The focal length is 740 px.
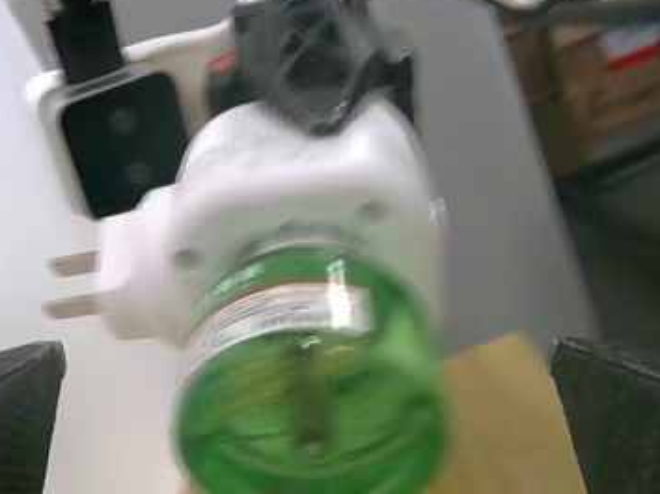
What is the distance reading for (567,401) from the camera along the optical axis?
0.10m

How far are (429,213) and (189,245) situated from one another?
0.05 meters

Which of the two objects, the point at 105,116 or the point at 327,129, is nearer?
the point at 327,129

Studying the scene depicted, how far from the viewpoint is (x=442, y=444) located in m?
0.12

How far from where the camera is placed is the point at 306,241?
138 mm

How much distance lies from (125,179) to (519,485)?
1.065 feet

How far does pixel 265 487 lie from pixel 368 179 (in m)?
0.06

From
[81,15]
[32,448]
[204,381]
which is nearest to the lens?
[32,448]

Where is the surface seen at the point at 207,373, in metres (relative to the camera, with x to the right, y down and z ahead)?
(-0.020, 0.020, 0.115)

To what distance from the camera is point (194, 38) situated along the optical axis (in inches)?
9.22

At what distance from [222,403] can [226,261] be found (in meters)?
0.03

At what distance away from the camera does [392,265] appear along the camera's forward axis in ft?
0.47

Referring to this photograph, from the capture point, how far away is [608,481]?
9.0 cm

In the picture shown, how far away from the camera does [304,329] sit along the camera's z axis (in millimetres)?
114

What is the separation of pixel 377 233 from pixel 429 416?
0.04 m

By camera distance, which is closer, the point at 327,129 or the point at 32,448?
the point at 32,448

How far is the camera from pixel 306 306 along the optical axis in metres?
0.12

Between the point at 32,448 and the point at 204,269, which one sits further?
the point at 204,269

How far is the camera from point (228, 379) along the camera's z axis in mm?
115

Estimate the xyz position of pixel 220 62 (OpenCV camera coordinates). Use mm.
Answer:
(-34, -56, 228)

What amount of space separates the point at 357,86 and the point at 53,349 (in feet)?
0.29

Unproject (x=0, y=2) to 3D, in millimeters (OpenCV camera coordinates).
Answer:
(-342, -254, 754)

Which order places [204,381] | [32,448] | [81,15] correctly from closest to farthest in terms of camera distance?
[32,448] → [204,381] → [81,15]
